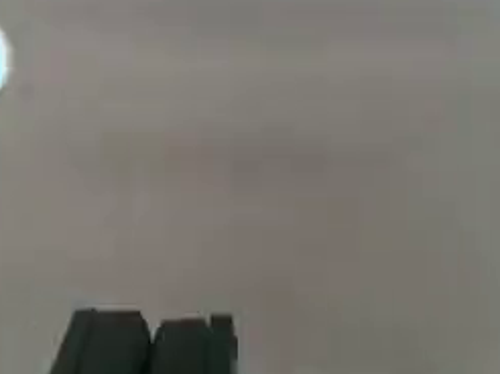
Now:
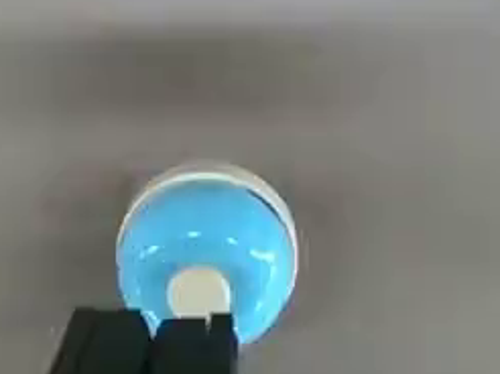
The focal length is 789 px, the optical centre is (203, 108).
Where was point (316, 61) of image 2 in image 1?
out of view
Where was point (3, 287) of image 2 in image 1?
out of view
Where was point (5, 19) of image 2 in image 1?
out of view
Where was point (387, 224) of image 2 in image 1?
[57, 46]
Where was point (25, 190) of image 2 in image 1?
out of view
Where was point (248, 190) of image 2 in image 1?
out of view
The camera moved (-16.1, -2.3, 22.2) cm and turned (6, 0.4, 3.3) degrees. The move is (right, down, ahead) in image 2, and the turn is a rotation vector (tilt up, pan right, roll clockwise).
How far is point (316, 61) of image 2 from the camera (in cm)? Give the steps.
In image 1: out of view, so can't triangulate
Depth by eye ≈ 26.6 cm
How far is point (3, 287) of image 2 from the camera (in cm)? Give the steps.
In image 1: out of view, so can't triangulate
Depth by eye ≈ 28.9 cm
